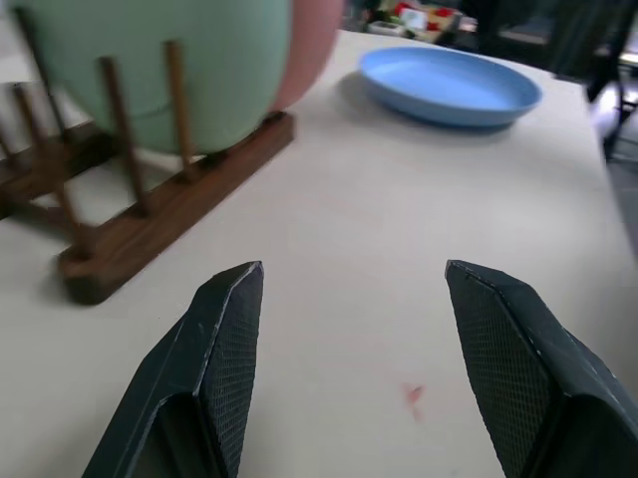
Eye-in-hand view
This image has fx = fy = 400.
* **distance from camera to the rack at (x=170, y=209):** 22 cm.
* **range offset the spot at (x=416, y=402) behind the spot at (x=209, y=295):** 8 cm.
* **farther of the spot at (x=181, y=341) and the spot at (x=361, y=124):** The spot at (x=361, y=124).
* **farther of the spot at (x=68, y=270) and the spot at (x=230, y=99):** The spot at (x=230, y=99).
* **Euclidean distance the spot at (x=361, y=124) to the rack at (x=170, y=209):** 21 cm.
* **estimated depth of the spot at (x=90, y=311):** 18 cm.
